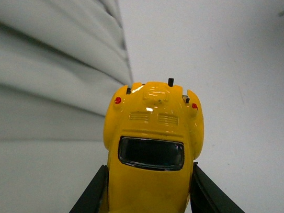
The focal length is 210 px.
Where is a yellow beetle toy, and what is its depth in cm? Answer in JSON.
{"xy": [149, 168], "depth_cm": 8.1}
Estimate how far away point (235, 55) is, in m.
0.297
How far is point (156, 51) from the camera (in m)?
0.368
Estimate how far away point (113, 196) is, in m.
0.086
